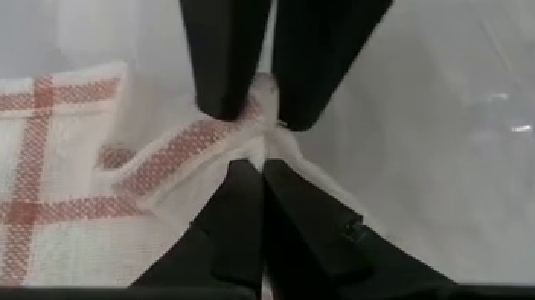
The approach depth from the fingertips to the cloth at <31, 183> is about 1.1 in.
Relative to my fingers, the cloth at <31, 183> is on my left.
